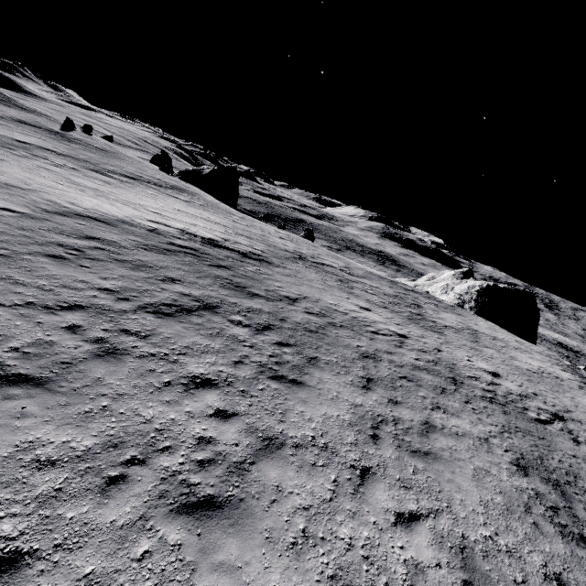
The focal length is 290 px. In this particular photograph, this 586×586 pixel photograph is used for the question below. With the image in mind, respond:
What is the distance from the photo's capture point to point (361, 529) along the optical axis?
17.0 ft

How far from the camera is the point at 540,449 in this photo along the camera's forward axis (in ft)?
34.5

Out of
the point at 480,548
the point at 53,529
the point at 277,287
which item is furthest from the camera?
the point at 277,287

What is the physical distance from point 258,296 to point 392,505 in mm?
9399

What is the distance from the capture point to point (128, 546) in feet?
12.3

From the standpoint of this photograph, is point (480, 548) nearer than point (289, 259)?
Yes

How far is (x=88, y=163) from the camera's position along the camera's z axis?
27641 mm

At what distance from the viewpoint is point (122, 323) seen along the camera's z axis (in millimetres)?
7840

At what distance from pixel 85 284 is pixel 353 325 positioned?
11.3m

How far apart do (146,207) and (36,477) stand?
20.1m

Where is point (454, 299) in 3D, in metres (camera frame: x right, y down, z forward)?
(21.37, 0.91, 38.75)

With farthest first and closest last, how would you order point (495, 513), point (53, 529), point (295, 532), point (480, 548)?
point (495, 513) > point (480, 548) > point (295, 532) > point (53, 529)

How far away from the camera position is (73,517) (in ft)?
12.5

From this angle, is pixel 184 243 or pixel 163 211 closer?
pixel 184 243

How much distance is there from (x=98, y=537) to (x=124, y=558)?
0.43 metres

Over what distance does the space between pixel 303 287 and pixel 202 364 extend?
10.8m

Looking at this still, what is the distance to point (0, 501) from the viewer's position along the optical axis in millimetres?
3682

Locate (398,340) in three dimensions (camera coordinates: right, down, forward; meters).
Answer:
(5.61, 2.50, 15.54)

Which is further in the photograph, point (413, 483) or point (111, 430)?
point (413, 483)

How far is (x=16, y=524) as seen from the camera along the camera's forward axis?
3547 mm

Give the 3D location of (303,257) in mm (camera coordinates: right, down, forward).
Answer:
(933, -3124, 25969)

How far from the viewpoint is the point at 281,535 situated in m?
4.59

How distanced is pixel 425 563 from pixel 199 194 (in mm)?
40589
